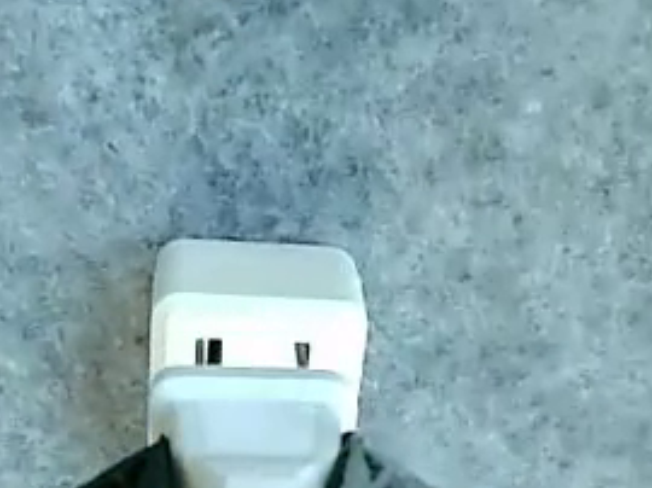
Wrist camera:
<question>Looking at this photo, what's the depth of the spot at pixel x=88, y=148, in millimetres? A rough figure will do. Digits only.</question>
<answer>157</answer>
<question>How far is the spot at pixel x=312, y=250 from me, looking through this camera, in millimetres? A rough figure will do. Digits only.</question>
<answer>160</answer>
<question>I want to know how far the spot at pixel x=322, y=85 is from the camera. Answer in millimetres. A rough figure will do. Digits only.</question>
<answer>158</answer>
<question>Quick check: how far is the spot at pixel x=88, y=148 from the spot at pixel x=566, y=146, in millimetres? A rough figure will do. Digits only.</question>
<answer>70</answer>
<question>depth of the spot at pixel x=117, y=216
Answer in millimetres. A rough figure will do. Digits only.</question>
<answer>161</answer>
